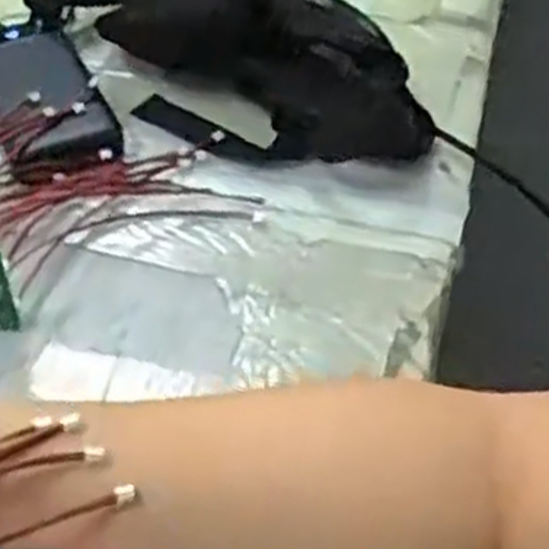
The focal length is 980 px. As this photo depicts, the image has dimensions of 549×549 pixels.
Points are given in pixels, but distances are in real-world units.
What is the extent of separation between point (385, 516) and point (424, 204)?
247mm

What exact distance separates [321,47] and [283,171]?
0.267ft

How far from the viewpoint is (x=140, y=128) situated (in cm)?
64.0

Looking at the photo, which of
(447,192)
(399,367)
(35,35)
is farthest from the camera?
(35,35)

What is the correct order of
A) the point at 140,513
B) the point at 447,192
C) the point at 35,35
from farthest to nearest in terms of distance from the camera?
the point at 35,35, the point at 447,192, the point at 140,513

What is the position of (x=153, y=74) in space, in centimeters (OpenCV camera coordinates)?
(-8.4, -13.8, 67.0)

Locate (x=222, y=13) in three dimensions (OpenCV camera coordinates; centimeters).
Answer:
(-3.4, -17.3, 64.1)

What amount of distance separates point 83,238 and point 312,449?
226mm

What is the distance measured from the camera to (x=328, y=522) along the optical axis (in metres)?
0.39

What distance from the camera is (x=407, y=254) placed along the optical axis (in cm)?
56.3

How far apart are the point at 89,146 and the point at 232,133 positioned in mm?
95

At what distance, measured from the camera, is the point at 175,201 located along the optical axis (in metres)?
0.58

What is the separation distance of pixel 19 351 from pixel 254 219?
0.506 ft

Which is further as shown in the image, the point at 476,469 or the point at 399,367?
the point at 399,367

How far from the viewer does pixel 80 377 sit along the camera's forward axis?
0.51 m

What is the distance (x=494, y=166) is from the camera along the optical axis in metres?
0.62

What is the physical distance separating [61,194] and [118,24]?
0.16 m

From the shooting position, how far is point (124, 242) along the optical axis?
559mm

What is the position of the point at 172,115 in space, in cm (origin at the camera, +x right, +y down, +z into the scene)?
(-6.7, -10.5, 64.4)

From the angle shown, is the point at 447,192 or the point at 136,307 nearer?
the point at 136,307

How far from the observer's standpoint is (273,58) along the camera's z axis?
63.2cm

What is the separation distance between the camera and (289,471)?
390mm

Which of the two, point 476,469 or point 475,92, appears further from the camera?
point 475,92
